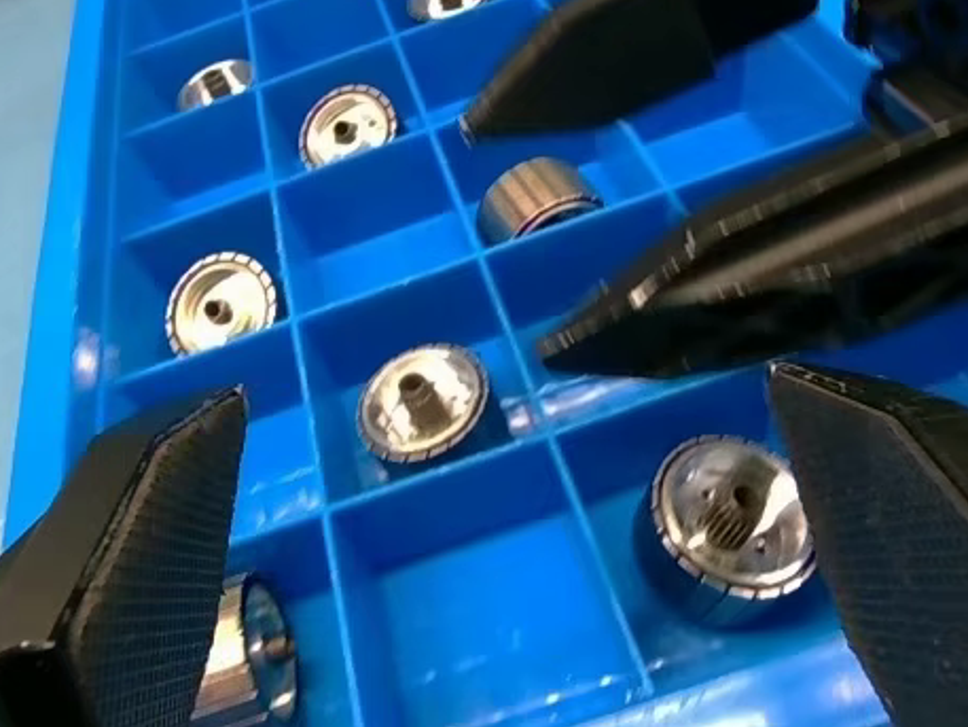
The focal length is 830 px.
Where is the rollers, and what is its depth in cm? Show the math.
Location: (422, 399)
Endpoints: (361, 434), (482, 373)
Apparent size = √((482 − 361)² + (434 − 373)²) = 136 px
Real size ≈ 3.4 cm
Depth = focal length × real size / apparent size = 830 × 3.4 / 136 = 20.8 cm
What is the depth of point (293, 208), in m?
0.258
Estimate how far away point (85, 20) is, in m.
0.307
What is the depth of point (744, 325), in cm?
10.5
